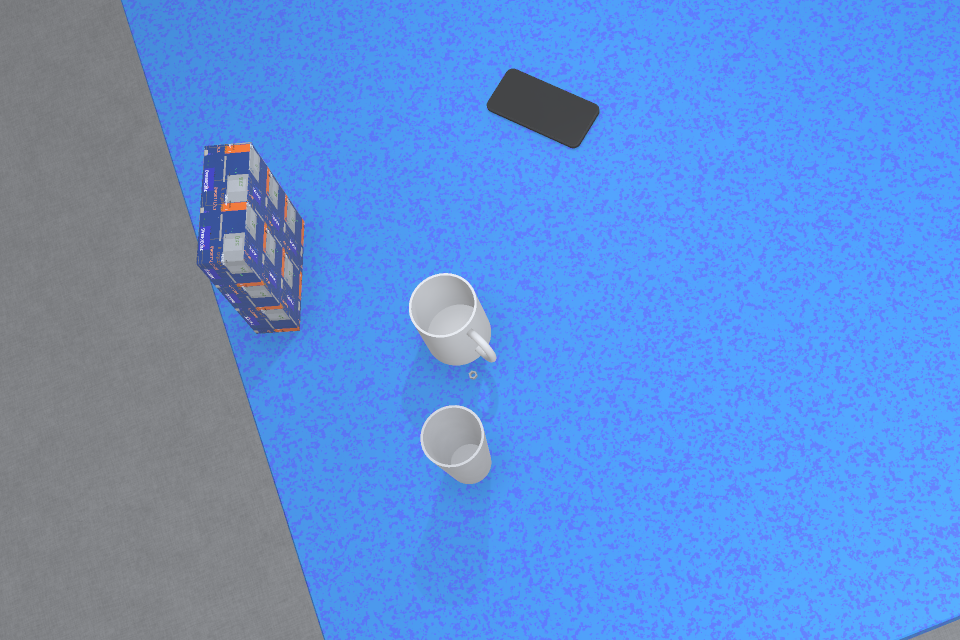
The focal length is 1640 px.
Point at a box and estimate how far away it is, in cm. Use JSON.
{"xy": [250, 238], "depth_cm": 195.1}
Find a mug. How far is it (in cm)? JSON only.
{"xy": [448, 314], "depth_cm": 210.0}
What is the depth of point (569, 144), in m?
2.153
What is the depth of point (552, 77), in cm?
220.3
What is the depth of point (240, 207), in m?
1.948
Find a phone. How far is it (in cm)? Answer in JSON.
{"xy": [543, 108], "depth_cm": 217.9}
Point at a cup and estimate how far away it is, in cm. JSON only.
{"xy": [457, 443], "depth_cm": 202.1}
